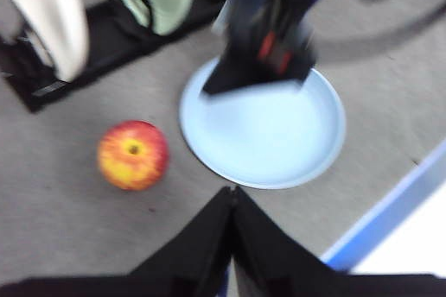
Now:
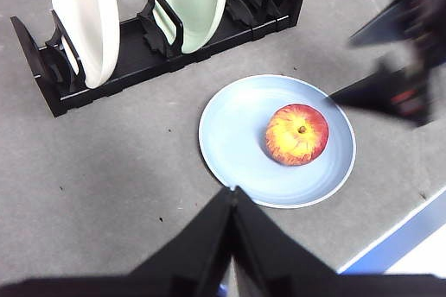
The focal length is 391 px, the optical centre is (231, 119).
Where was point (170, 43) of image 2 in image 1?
[143, 25]
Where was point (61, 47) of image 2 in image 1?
[30, 40]
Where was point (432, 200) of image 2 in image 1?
[425, 165]
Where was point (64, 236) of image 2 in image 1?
[54, 238]
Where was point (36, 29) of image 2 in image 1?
[1, 23]
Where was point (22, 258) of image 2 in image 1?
[15, 263]
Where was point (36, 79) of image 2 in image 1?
[7, 77]
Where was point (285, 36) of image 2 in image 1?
hidden
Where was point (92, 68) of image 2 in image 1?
[64, 59]
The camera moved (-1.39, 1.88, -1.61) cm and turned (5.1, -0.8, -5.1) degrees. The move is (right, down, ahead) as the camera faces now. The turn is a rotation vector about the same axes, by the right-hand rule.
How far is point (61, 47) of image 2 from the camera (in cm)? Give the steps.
Same point in image 1: (30, 40)
Lens distortion: small
With the camera's turn undone = (30, 40) rotated by (-5.1, 0.8, 5.1) degrees = (46, 59)
Disparity in x = 46 - 61 = -15 px
Pixels from centre = 46 - 231 = -185 px
Depth = (focal length × move right - pixels from centre × move ahead) / disparity = (391 × (-1.39) - (-185) × (-1.61)) / (-15) = (-543.49 - 297.85) / (-15) = -841.34 / (-15) = 56.1 cm
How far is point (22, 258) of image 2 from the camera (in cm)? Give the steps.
Same point in image 1: (15, 263)
Lens distortion: small
With the camera's turn undone = (15, 263) rotated by (-5.1, 0.8, 5.1) degrees = (1, 282)
Disparity in y = 282 - 258 = 24 px
Pixels from centre = 282 - 119 = 163 px
Depth = (focal length × move down - pixels from centre × move ahead) / disparity = (391 × 1.88 - 163 × (-1.61)) / 24 = (735.08 - (-262.43)) / 24 = 997.51 / 24 = 41.6 cm
